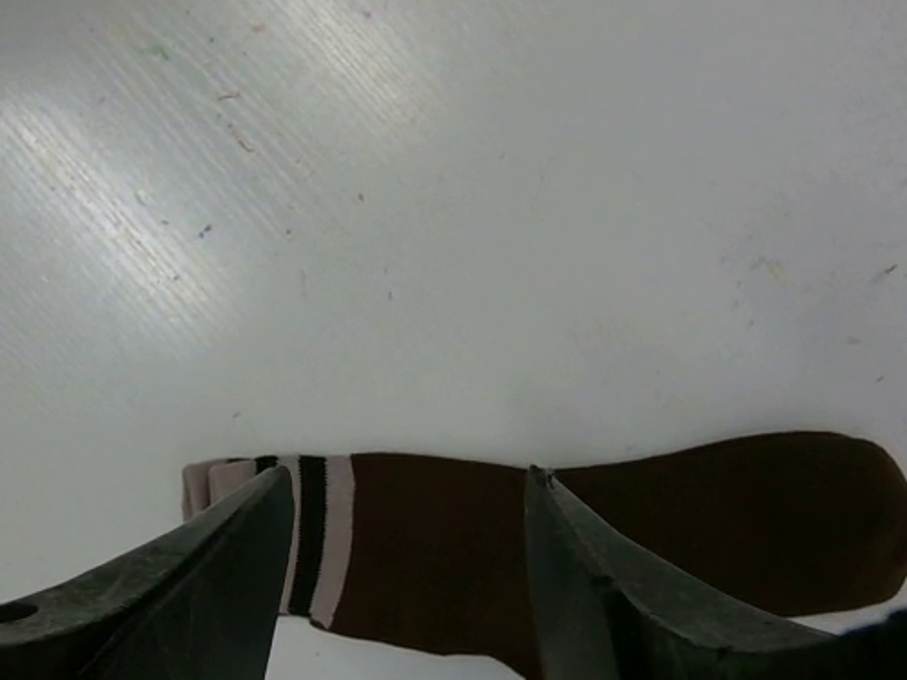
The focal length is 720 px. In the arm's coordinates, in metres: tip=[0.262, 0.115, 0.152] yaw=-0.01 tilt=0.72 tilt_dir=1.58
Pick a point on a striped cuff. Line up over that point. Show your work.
Striped cuff: pixel (321, 479)
Where the gripper would land: (427, 391)
Gap right in the picture ≈ -0.043 m
Gap up in the picture ≈ -0.035 m
Picture right, in the arm's axes = (cos(yaw), sin(yaw)) = (cos(-0.01), sin(-0.01)) = (1.000, -0.010)
Picture up, in the arm's axes = (-sin(yaw), cos(yaw)) = (0.010, 1.000)
Move = gap right * picture right + gap up * picture up = -0.043 * (1.000, -0.010) + (-0.035) * (0.010, 1.000) = (-0.043, -0.035) m
Goal = tip + move = (0.262, 0.115) + (-0.043, -0.035) = (0.219, 0.080) m
Length of the move = sqrt((-0.043)^2 + (-0.035)^2) = 0.055 m
Lined up before moving (within 0.02 m)? 0.055 >= 0.02, so no
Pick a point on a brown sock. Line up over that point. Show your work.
Brown sock: pixel (793, 521)
Where the gripper would land: (427, 391)
Gap right in the picture ≈ 0.148 m
Gap up in the picture ≈ -0.051 m
Picture right, in the arm's axes = (cos(yaw), sin(yaw)) = (cos(-0.01), sin(-0.01)) = (1.000, -0.010)
Picture up, in the arm's axes = (-sin(yaw), cos(yaw)) = (0.010, 1.000)
Move = gap right * picture right + gap up * picture up = 0.148 * (1.000, -0.010) + (-0.051) * (0.010, 1.000) = (0.147, -0.052) m
Goal = tip + move = (0.262, 0.115) + (0.147, -0.052) = (0.409, 0.063) m
Length of the move = sqrt(0.147^2 + (-0.052)^2) = 0.156 m
Lined up before moving (within 0.02 m)? 0.156 >= 0.02, so no
